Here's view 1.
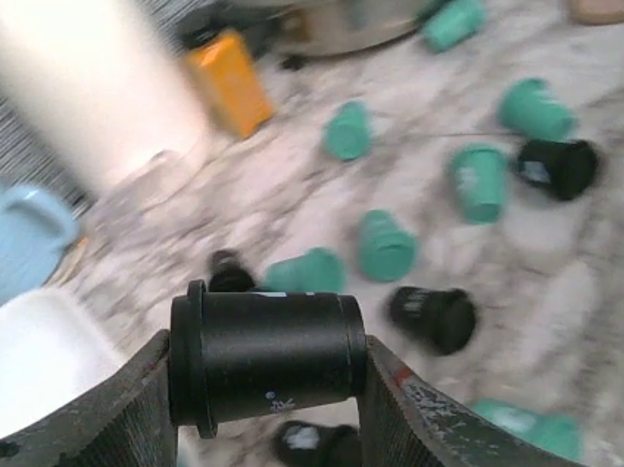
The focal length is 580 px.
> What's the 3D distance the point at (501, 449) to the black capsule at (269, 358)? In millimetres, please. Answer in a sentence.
The distance separating the point at (501, 449) and the black capsule at (269, 358) is roughly 61 millimeters.
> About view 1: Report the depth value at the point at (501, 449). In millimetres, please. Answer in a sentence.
The camera sees the point at (501, 449) at a depth of 77 millimeters.
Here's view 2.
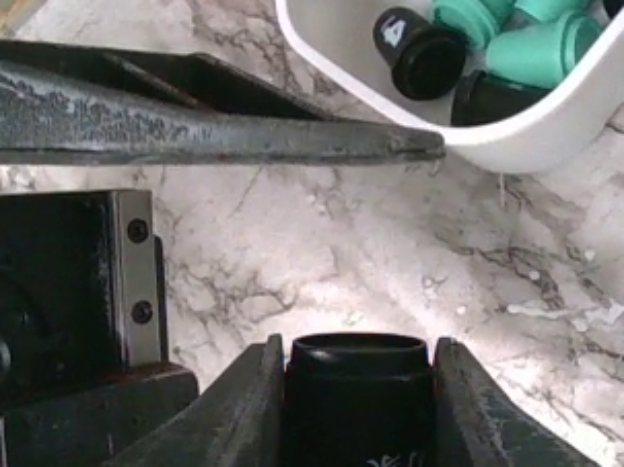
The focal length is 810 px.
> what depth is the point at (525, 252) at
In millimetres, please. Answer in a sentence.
The estimated depth of the point at (525, 252) from the camera is 334 millimeters.
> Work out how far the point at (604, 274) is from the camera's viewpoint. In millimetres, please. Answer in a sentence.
In camera coordinates, the point at (604, 274) has a depth of 313 millimeters.
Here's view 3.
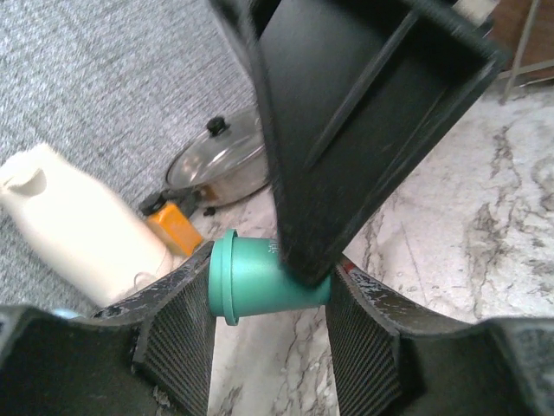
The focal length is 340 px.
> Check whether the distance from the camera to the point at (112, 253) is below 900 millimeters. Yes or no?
yes
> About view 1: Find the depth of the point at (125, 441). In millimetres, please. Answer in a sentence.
The distance from the camera to the point at (125, 441) is 82 millimeters.
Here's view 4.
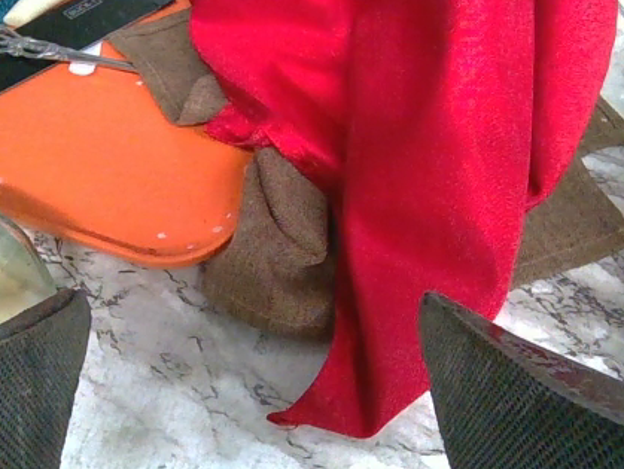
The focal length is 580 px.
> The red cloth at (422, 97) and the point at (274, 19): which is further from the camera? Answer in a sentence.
Of the two, the red cloth at (422, 97) and the point at (274, 19), the farther is the point at (274, 19).
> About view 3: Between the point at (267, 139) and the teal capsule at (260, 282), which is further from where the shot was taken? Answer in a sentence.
Of the teal capsule at (260, 282) and the point at (267, 139), the one with the larger depth is the teal capsule at (260, 282).
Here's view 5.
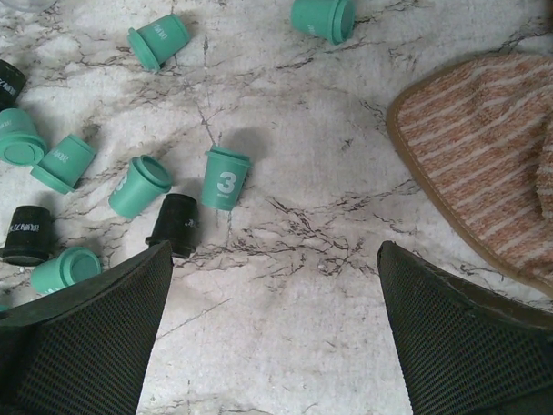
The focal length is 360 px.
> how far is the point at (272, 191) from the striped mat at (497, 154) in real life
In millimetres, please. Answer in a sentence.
The striped mat at (497, 154) and the point at (272, 191) are 161 millimeters apart.
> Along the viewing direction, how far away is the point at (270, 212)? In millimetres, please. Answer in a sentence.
From the lens, the point at (270, 212) is about 272 millimeters away.
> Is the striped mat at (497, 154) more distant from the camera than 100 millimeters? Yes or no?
yes
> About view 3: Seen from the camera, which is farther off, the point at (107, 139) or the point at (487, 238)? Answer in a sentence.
Of the two, the point at (107, 139) and the point at (487, 238), the farther is the point at (107, 139).
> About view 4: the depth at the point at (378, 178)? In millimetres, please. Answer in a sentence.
From the lens, the point at (378, 178) is about 207 millimeters away.
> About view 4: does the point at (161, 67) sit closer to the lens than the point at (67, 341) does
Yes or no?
no
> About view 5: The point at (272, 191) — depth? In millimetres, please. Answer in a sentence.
From the lens, the point at (272, 191) is about 274 millimeters away.
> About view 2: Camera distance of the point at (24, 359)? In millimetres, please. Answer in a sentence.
From the lens, the point at (24, 359) is about 188 millimeters away.
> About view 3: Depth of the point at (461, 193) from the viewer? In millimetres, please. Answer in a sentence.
The depth of the point at (461, 193) is 374 millimeters.
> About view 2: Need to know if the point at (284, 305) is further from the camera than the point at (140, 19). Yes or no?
no
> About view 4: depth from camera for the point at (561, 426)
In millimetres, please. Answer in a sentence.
The point at (561, 426) is at a depth of 83 millimeters.
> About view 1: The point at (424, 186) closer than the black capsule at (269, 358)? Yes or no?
no
